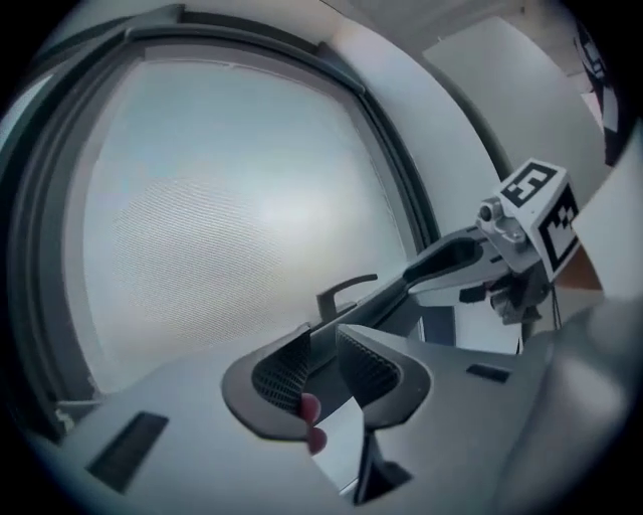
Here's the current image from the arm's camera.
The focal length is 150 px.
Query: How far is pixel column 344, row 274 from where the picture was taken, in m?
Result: Approximately 0.310 m.
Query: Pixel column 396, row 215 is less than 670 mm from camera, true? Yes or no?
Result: Yes.
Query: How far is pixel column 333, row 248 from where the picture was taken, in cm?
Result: Approximately 30.4 cm.
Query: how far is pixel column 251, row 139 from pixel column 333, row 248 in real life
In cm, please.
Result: Approximately 27.0 cm.
